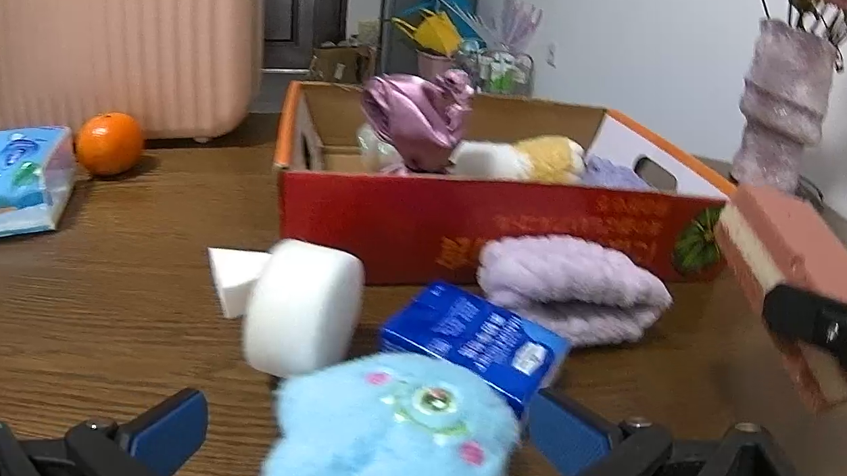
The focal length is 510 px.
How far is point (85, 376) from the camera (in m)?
0.214
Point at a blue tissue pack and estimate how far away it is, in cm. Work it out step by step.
Position in the image: (447, 322)
Endpoints: (403, 309), (551, 382)
Span in the image = sqrt((551 - 403)**2 + (382 - 309)**2) = 165 px
Real span ~ 7.5 cm
Distance = focal length * real span / span in the image = 510 * 7.5 / 165 = 23.2 cm
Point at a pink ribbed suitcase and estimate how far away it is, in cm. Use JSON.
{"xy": [135, 13], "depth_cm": 39.8}
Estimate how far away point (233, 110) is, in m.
0.467
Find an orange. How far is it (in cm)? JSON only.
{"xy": [109, 145], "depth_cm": 39.3}
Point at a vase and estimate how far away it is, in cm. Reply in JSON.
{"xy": [792, 120], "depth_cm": 46.0}
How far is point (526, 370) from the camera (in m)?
0.204
